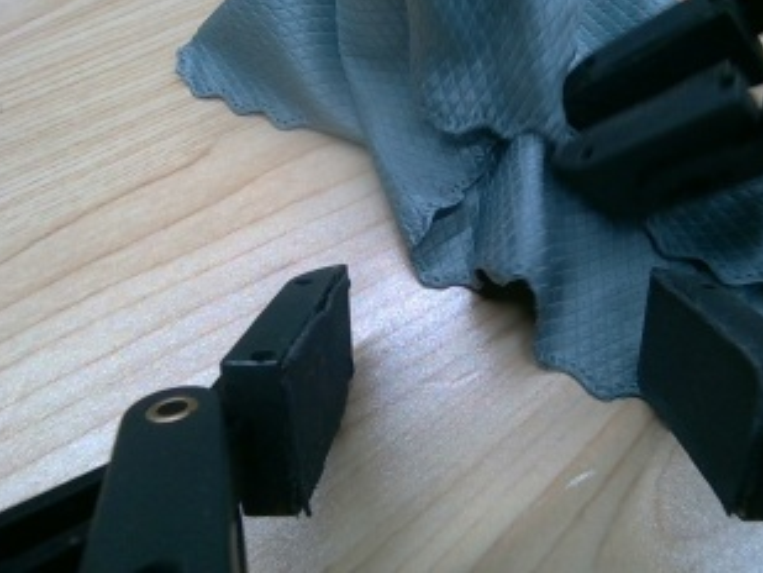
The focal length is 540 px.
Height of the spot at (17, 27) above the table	0 centimetres
